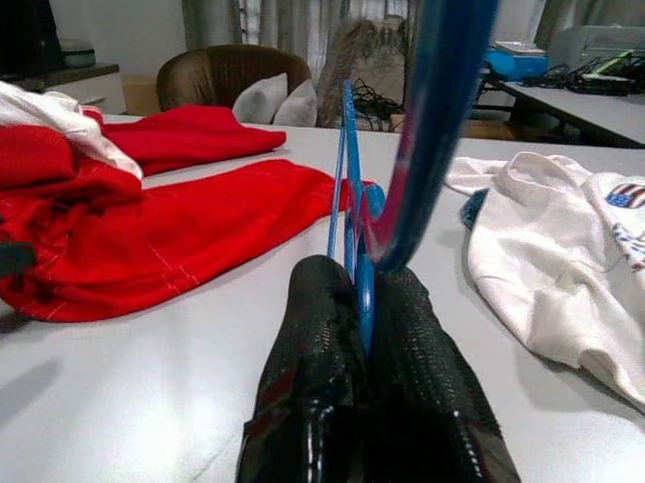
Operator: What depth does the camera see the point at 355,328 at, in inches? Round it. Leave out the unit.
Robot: 3
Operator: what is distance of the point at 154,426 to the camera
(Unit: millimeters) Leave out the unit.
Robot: 194
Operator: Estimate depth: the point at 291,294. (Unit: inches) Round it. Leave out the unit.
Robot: 3
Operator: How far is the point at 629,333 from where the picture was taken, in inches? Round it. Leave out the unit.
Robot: 9
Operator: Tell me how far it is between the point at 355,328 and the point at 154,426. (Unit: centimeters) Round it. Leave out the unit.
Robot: 17
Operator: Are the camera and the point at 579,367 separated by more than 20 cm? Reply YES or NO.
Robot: YES
